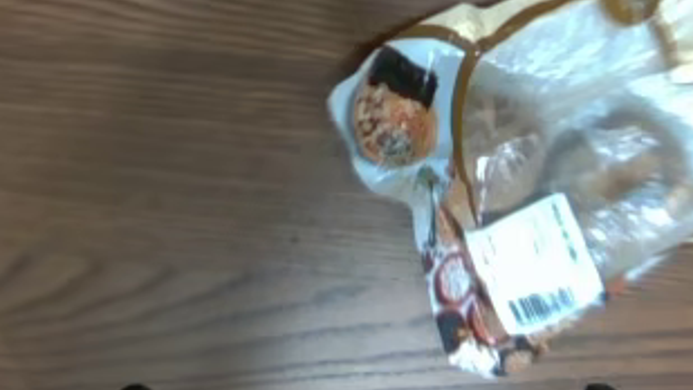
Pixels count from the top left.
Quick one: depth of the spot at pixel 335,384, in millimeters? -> 322
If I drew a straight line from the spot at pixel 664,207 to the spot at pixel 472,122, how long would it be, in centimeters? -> 7.9
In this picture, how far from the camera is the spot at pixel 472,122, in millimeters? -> 255
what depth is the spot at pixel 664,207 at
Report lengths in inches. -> 10.4
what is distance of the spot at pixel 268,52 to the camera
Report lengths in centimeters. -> 27.2
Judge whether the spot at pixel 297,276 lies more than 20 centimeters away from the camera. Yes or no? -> yes
